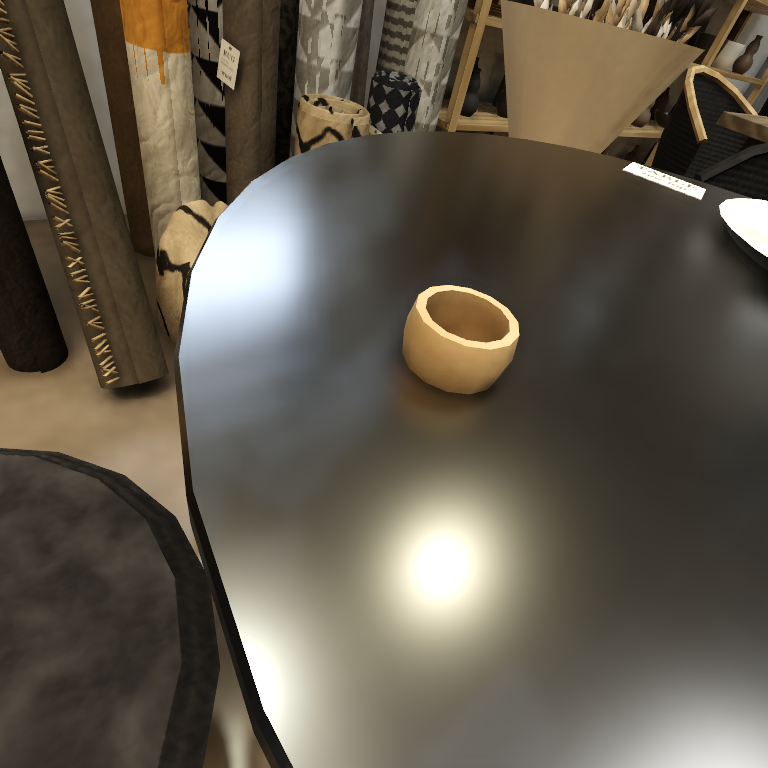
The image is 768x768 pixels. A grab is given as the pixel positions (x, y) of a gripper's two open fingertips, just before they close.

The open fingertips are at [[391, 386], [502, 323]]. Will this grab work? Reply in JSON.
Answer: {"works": true}

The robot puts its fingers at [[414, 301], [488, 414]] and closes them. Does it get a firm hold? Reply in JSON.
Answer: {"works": true}

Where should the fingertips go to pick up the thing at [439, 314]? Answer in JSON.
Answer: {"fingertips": [[383, 323], [531, 380]]}

